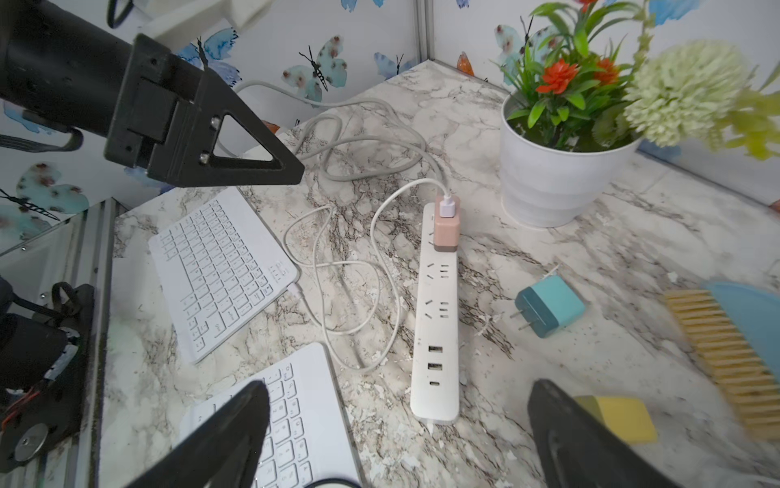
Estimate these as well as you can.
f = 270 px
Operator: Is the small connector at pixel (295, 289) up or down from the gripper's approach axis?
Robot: Down
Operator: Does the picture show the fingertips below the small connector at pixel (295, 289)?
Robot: Yes
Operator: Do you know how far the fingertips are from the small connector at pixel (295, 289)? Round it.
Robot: About 27 cm
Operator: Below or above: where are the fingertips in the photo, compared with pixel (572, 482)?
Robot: Above
